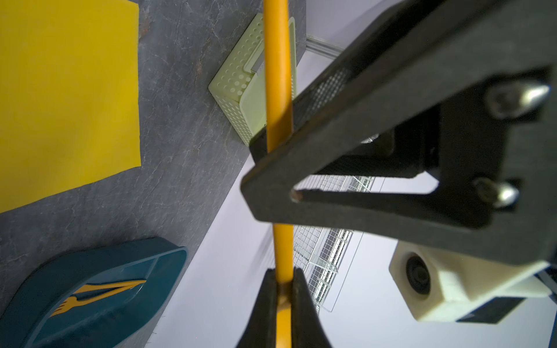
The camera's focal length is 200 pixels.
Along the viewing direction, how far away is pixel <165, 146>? Looks like 33.7 cm.
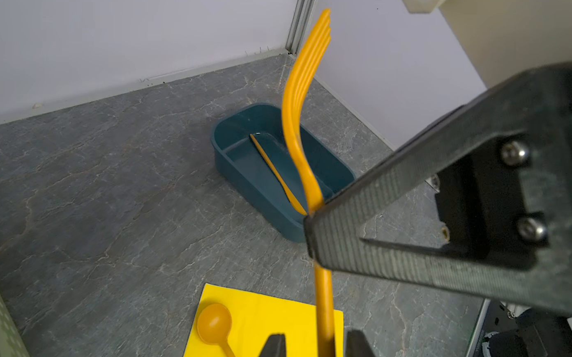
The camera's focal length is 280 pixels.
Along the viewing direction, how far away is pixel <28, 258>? Looks like 35.0 cm.
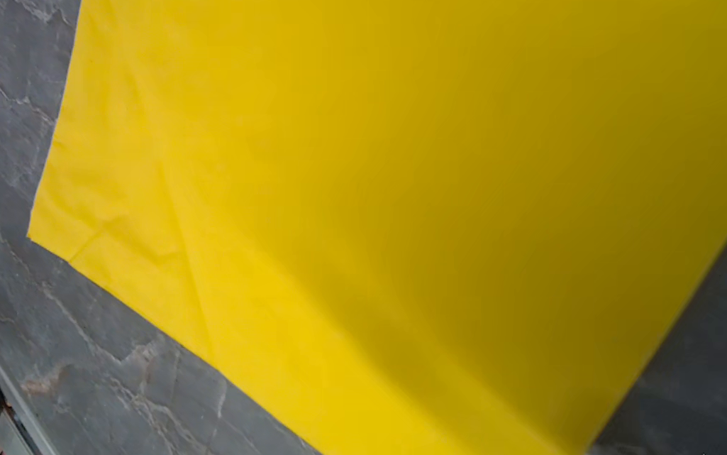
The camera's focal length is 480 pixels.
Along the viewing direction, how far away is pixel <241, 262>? Looks like 15.3 cm.
